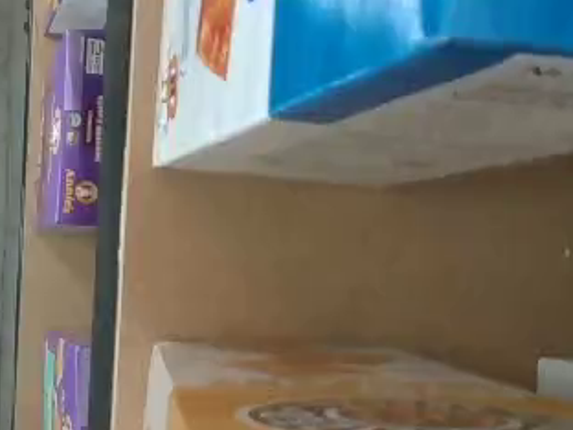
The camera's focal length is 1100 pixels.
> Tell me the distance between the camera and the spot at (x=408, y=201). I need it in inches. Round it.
14 inches
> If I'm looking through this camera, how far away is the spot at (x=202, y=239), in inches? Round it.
13 inches
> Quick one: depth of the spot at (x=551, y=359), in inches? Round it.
14 inches
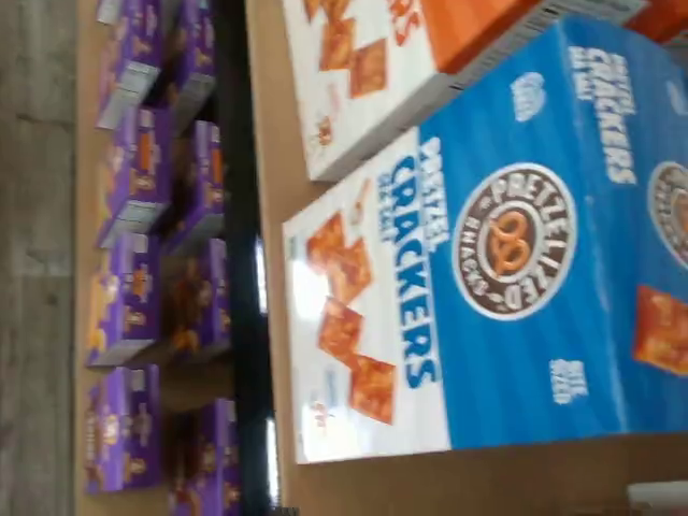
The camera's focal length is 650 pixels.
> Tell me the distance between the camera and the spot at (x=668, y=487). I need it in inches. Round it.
18 inches
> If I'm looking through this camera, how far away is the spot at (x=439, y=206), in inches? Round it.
11 inches
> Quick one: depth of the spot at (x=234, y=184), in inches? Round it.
17 inches
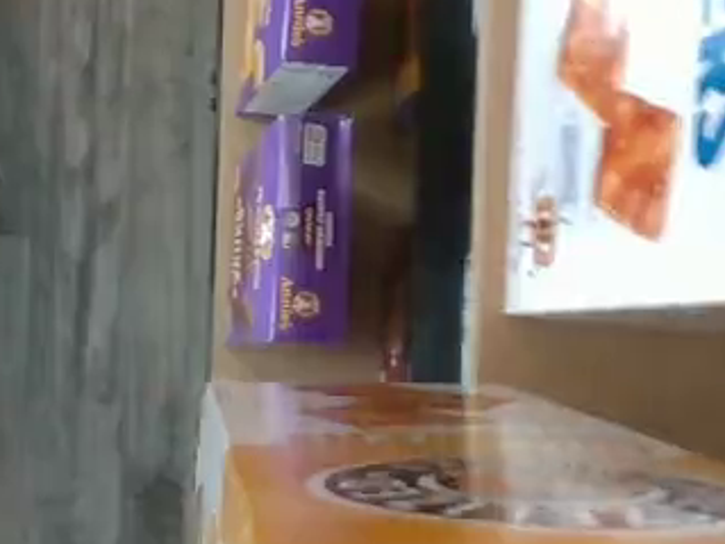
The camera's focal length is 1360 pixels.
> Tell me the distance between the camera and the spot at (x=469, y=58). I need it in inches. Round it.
16 inches
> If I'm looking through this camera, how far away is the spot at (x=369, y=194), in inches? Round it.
41 inches
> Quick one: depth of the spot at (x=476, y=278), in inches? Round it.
15 inches
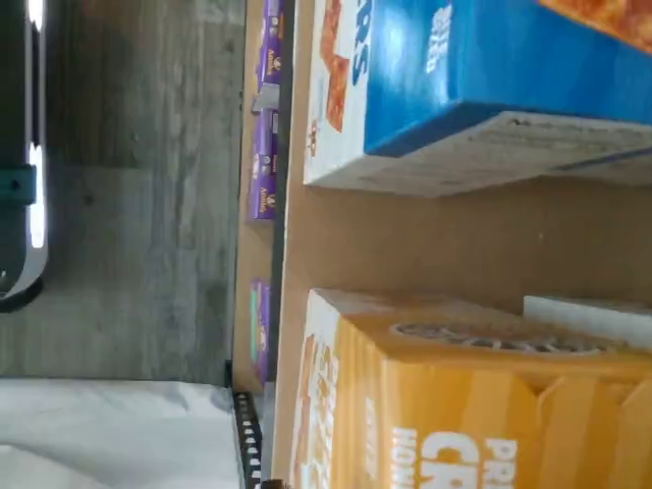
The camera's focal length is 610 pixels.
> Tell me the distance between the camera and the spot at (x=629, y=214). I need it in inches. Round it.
14 inches
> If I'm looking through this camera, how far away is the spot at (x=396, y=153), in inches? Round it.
7 inches
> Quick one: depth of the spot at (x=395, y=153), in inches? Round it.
7 inches
